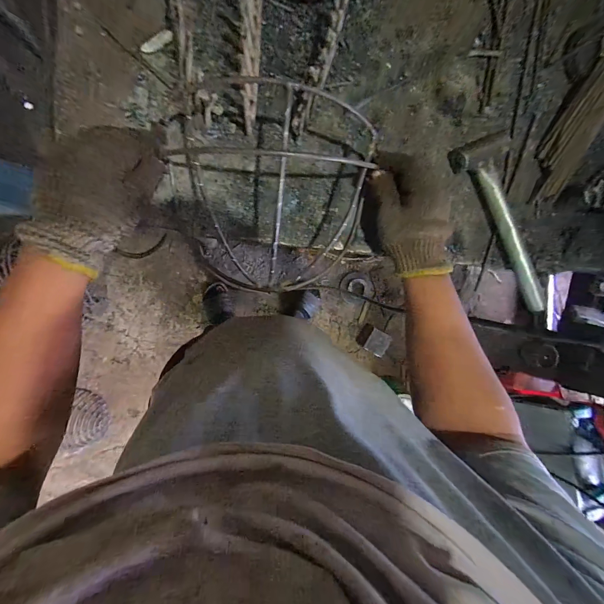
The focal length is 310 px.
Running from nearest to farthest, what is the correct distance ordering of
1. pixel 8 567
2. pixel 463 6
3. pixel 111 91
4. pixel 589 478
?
pixel 8 567 < pixel 111 91 < pixel 463 6 < pixel 589 478

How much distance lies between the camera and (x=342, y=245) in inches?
15.70

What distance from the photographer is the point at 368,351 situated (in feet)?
4.11

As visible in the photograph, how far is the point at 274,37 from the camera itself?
35.9 centimetres

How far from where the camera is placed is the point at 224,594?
14.1 cm

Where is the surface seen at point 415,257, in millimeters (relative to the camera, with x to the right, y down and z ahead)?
(129, -50, 347)

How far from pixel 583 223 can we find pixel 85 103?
0.64m

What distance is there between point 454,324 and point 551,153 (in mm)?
302

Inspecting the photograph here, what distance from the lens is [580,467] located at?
105.2 centimetres

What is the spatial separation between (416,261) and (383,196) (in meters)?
0.08

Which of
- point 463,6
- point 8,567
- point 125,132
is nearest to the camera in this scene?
point 8,567

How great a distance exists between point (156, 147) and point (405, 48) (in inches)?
13.39

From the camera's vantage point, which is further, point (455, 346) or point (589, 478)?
point (589, 478)

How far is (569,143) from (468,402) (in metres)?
0.39

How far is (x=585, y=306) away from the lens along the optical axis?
1.02m

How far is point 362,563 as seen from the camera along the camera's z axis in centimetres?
15.2

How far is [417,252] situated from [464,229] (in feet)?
0.45

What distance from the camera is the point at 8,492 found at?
0.793ft

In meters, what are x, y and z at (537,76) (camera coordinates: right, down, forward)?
(0.319, -0.305, 0.413)

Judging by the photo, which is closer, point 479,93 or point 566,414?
point 479,93

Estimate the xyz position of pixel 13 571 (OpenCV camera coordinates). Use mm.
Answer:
(-131, 123, 139)

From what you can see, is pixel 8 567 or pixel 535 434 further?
pixel 535 434

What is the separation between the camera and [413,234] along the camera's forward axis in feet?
1.12
